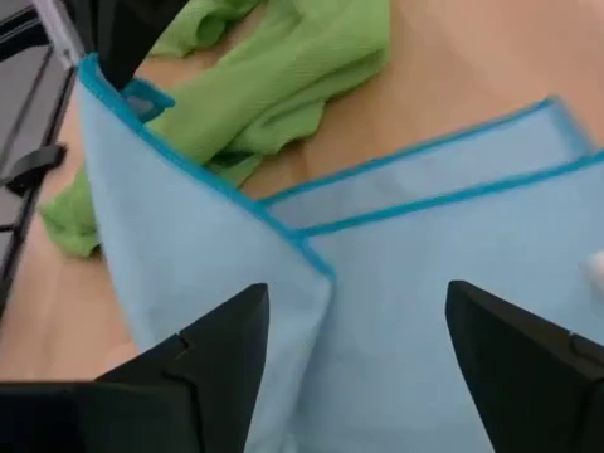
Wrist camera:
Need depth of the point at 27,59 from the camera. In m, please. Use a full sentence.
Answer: Looking through the camera, the point at 27,59 is about 0.527 metres away.
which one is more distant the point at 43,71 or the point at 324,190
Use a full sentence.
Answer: Of the point at 43,71 and the point at 324,190, the one with the larger depth is the point at 43,71.
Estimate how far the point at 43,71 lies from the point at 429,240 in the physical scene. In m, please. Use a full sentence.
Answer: Between the point at 429,240 and the point at 43,71, the distance is 0.503 metres.
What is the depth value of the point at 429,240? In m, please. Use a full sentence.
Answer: The distance between the lens and the point at 429,240 is 0.194 metres.
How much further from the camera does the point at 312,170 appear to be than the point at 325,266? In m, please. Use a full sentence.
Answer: Measured from the camera, the point at 312,170 sits behind the point at 325,266 by 0.042 metres.
